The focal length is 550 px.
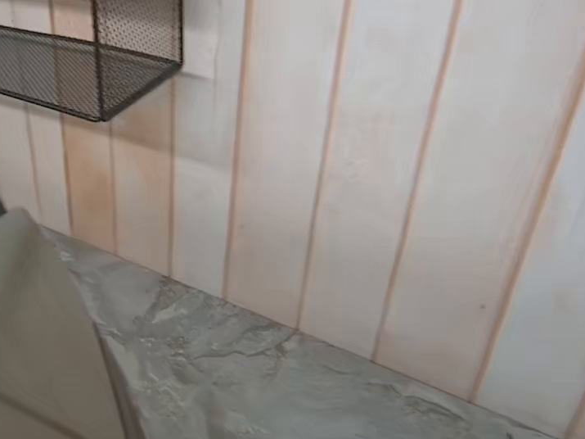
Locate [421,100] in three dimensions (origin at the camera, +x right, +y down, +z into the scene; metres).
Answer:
(0.090, -0.085, 0.453)

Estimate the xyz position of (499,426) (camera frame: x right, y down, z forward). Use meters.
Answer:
(0.153, 0.151, 0.523)

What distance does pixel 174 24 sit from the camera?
44.3cm

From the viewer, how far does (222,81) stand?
48.2 cm

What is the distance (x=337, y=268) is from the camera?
543 mm

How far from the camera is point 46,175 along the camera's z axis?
615 millimetres

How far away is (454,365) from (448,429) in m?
0.05

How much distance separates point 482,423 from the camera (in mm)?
522

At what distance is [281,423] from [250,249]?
0.506ft

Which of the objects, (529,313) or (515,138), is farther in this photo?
(529,313)

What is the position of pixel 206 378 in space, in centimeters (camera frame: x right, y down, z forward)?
(-8.2, 13.5, 51.1)

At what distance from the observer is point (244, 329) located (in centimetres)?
56.6

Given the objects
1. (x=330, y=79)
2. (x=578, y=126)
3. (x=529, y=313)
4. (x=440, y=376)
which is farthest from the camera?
(x=440, y=376)

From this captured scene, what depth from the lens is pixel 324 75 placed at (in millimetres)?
460

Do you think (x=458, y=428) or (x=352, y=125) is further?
(x=458, y=428)

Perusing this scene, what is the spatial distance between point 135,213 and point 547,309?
37.2 centimetres

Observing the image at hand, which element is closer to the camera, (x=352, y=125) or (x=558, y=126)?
(x=558, y=126)

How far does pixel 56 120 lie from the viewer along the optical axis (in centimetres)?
56.7

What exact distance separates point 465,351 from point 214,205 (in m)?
0.24

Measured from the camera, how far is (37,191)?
0.63 meters

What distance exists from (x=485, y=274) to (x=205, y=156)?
0.804 ft

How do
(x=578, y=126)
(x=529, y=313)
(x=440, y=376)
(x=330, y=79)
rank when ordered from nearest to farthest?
(x=578, y=126) < (x=330, y=79) < (x=529, y=313) < (x=440, y=376)

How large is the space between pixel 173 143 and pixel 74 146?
0.433 ft
